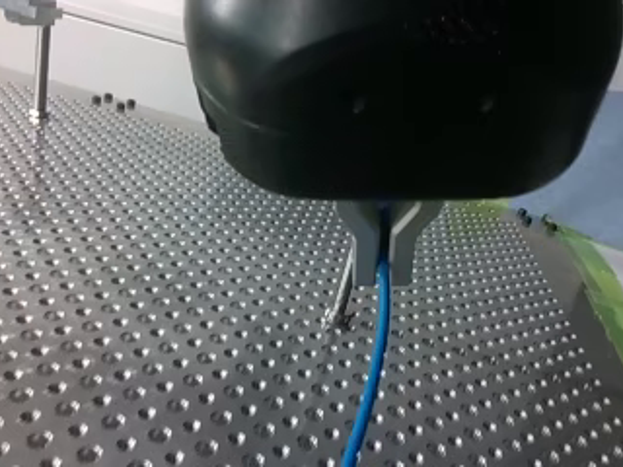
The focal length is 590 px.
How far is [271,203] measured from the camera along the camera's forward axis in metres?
0.54

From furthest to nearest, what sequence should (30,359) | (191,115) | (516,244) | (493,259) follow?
(191,115), (516,244), (493,259), (30,359)

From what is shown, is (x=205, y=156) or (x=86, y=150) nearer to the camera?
(x=86, y=150)

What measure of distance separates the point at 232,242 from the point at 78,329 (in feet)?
0.53

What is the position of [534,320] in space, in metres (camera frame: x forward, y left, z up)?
(0.437, -0.168, -0.065)

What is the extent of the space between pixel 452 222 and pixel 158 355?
39.8 centimetres

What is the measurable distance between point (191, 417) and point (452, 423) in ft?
0.43

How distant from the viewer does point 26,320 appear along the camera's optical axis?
0.30 meters

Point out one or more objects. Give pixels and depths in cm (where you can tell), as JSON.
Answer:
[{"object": "thin post", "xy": [341, 296], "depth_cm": 36.3}, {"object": "blue cable", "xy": [372, 380]}]

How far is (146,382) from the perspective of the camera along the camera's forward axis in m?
0.27

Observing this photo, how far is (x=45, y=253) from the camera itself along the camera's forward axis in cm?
36.6

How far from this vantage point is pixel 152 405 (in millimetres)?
261

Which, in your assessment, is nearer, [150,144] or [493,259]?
[493,259]

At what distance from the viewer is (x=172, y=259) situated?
1.285ft

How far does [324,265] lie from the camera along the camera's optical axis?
1.440 ft

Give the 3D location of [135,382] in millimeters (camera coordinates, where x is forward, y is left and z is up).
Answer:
(272, 80, -68)

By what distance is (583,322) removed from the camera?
0.46 metres

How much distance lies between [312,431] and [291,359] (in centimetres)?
5.8
